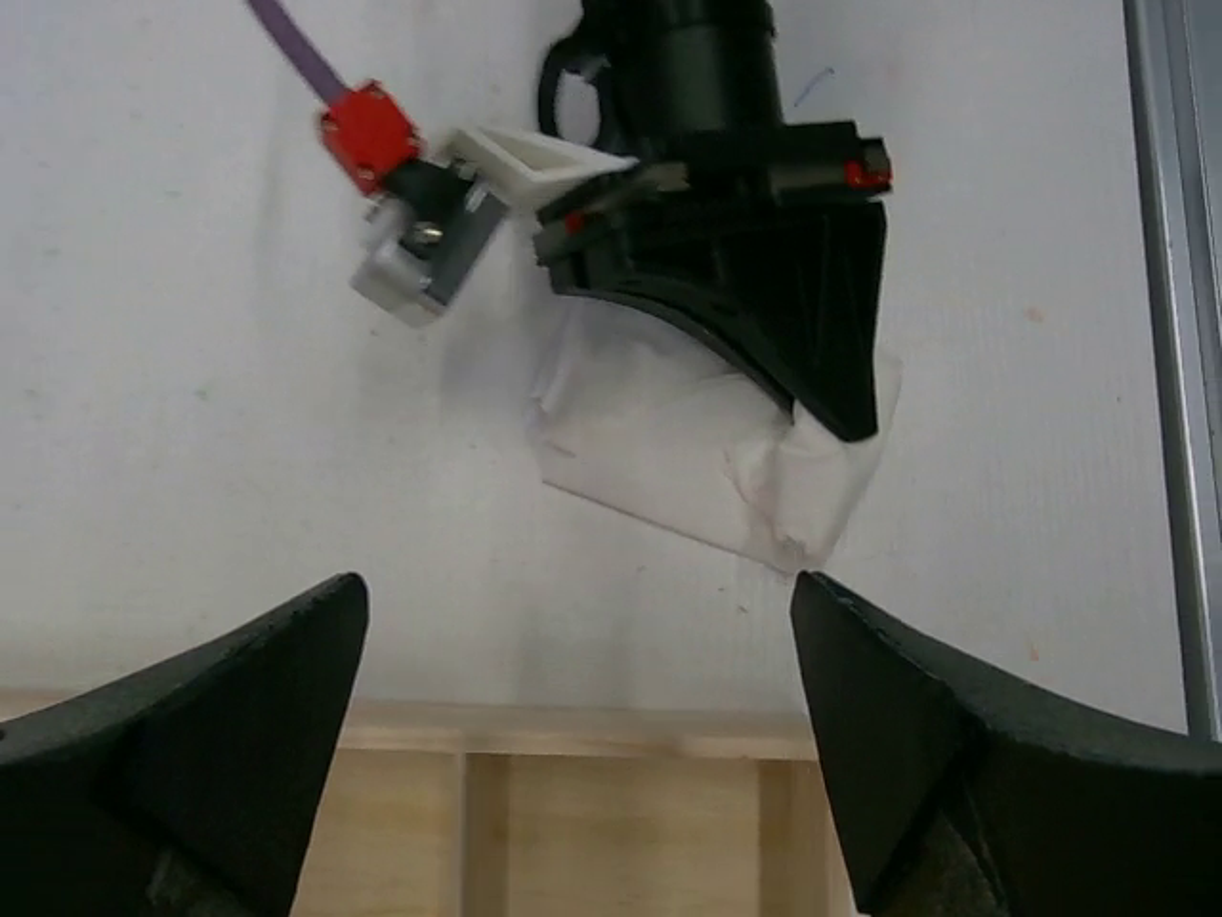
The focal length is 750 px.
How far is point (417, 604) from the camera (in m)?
0.272
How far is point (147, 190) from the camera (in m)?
0.300
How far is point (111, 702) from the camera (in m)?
0.084
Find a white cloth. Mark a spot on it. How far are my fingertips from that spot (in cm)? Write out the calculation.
Where the fingertips would meet: pixel (582, 587), depth ≈ 14.8 cm
White cloth: pixel (646, 428), depth ≈ 28.3 cm
Forward = object depth - fingertip depth = 28.3 - 14.8 = 13.5 cm
Right of the fingertips ≈ 1.7 cm
Down from the fingertips ≈ -3.8 cm
Distance = √(forward² + right² + down²) = √(13.5² + 1.7² + (-3.8)²) = 14.1 cm
